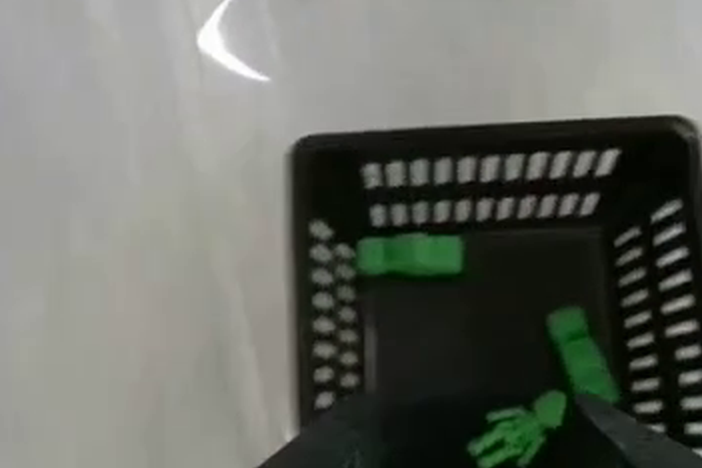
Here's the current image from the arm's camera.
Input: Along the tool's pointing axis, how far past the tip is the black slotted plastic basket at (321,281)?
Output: The black slotted plastic basket at (321,281): 78 mm.
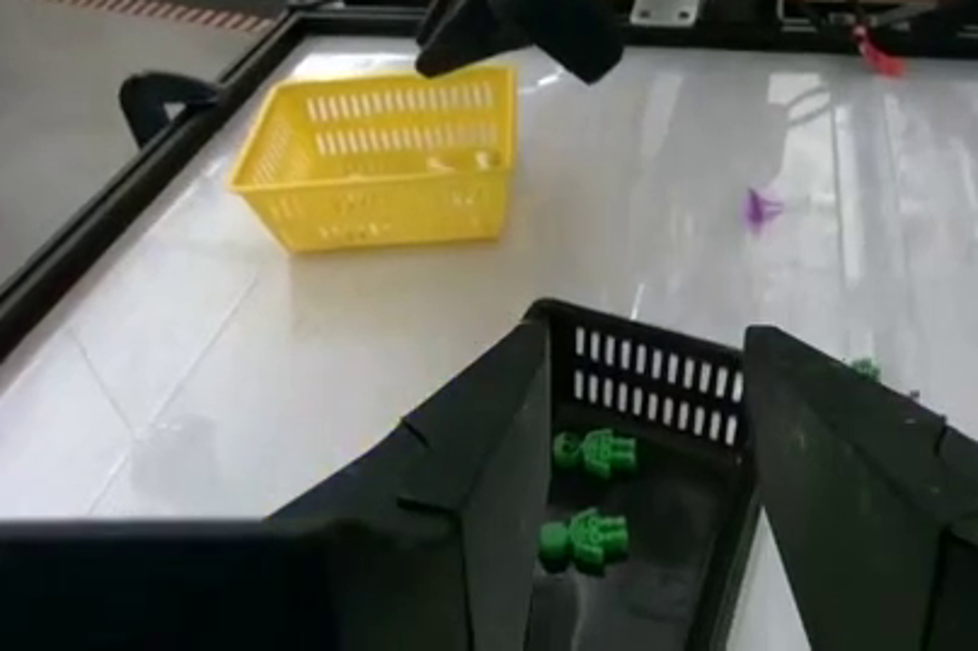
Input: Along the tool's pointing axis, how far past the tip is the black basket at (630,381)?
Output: The black basket at (630,381): 194 mm.
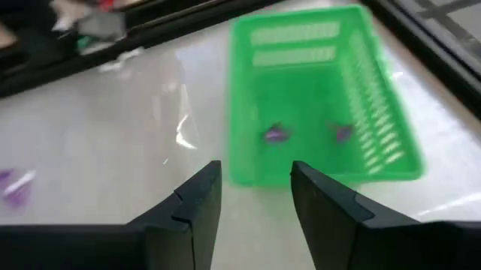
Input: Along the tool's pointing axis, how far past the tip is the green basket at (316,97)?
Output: The green basket at (316,97): 133 mm.
